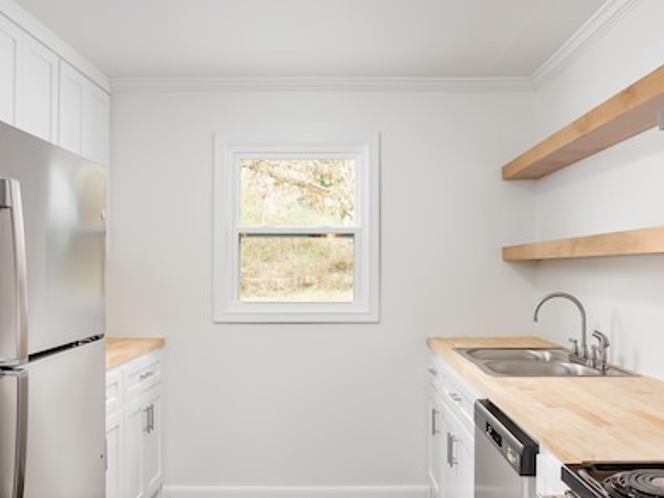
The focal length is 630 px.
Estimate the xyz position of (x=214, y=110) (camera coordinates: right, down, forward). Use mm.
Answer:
(-688, -809, 3701)

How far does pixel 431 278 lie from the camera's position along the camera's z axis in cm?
371

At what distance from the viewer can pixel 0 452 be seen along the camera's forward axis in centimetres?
150

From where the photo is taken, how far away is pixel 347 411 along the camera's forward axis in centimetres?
367

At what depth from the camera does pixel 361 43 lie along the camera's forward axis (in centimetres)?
312

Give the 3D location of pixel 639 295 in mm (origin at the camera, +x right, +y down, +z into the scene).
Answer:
(1218, 188, 2558)

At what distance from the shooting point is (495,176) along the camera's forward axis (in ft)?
12.3

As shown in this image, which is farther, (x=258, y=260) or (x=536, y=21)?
(x=258, y=260)

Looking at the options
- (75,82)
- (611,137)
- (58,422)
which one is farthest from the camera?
(75,82)

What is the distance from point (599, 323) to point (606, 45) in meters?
1.22

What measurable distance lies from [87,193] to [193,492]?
2.23 m

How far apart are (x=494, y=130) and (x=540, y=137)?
258 mm

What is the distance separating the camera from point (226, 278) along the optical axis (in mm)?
3663

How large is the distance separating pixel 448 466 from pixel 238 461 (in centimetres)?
132

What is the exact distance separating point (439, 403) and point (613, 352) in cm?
87

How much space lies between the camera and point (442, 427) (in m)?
3.12

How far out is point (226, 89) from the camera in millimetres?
3689

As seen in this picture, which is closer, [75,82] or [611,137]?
[611,137]

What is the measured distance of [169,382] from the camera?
3.64 meters

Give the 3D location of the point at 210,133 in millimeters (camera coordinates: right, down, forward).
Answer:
(-708, -670, 3696)

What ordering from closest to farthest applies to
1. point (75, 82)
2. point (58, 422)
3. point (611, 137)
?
point (58, 422) → point (611, 137) → point (75, 82)

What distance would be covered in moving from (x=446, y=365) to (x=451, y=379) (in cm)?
14

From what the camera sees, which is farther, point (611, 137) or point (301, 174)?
point (301, 174)
